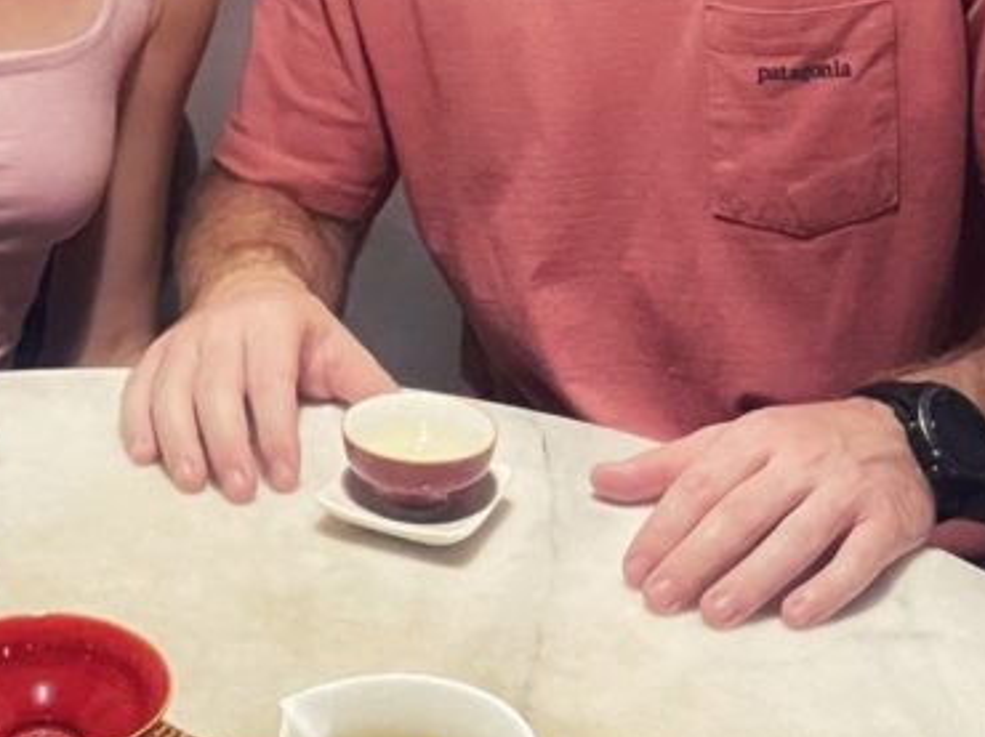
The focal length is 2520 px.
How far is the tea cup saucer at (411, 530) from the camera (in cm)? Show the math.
Edges: (320, 510), (507, 506)
Real size ≈ 10.4 cm
Size in pixels = √((507 - 320)² + (510 - 506)²) = 187 px
Distance = focal length × real size / size in pixels = 2520 × 10.4 / 187 = 140.1 cm
